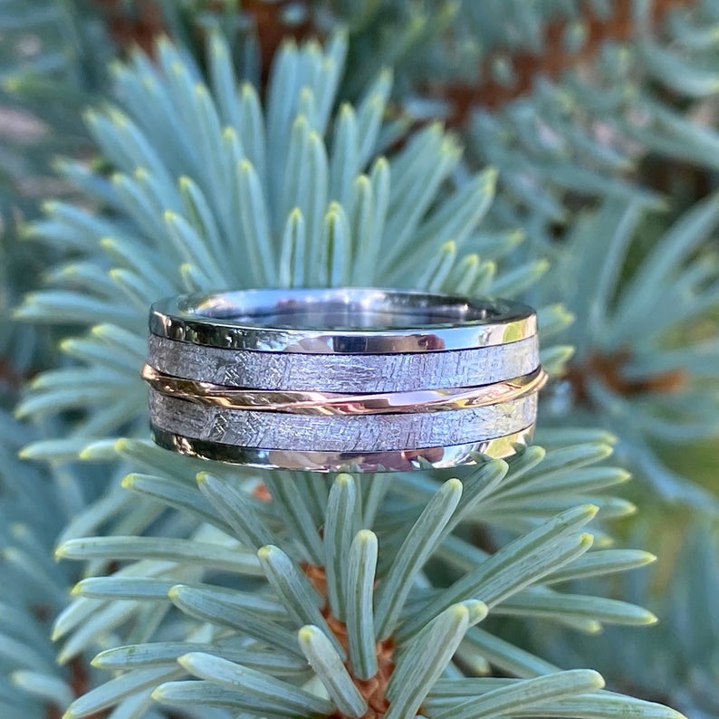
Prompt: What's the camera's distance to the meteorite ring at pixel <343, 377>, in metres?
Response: About 0.064 metres from the camera.

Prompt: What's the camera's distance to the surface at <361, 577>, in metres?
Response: About 0.054 metres from the camera.

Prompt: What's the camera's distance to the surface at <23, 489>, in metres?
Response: About 0.084 metres from the camera.

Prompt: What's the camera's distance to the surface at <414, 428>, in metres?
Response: About 0.065 metres from the camera.

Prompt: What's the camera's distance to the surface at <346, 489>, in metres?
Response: About 0.057 metres from the camera.

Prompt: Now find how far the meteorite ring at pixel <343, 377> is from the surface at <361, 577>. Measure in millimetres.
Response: My estimate is 13 millimetres.

